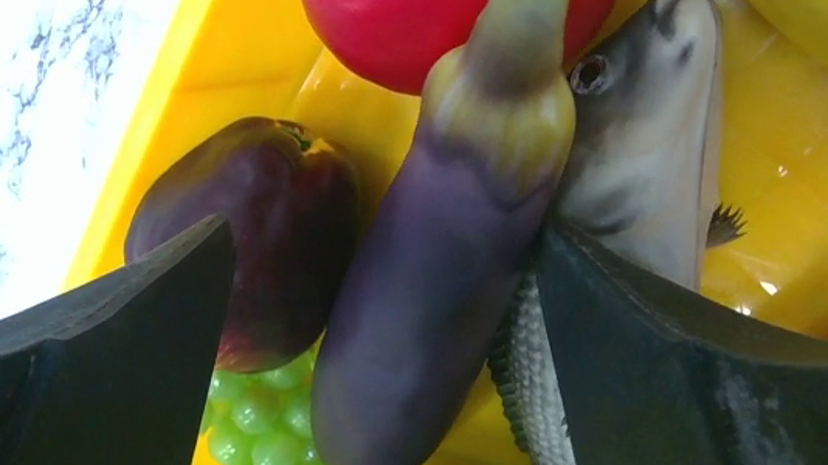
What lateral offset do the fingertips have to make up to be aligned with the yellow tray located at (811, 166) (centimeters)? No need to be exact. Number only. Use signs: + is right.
+11
